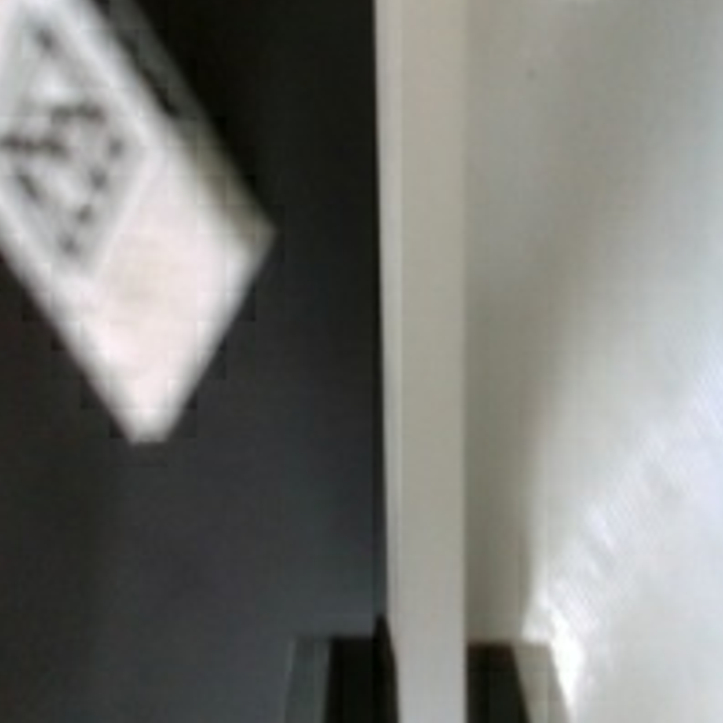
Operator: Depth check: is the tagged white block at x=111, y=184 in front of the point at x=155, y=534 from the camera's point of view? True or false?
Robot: True
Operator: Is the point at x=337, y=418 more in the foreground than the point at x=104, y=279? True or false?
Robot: False
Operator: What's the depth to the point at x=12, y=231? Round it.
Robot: 11cm.
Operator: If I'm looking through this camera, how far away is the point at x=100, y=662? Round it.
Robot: The point at x=100, y=662 sits about 16cm away.
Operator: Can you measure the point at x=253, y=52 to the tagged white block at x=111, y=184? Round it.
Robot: ~4cm
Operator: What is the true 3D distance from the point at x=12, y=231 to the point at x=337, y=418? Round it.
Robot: Somewhere around 7cm.
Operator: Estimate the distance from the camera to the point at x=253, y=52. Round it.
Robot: It's about 13cm away.
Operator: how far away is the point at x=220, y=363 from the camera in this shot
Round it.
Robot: Roughly 14cm.
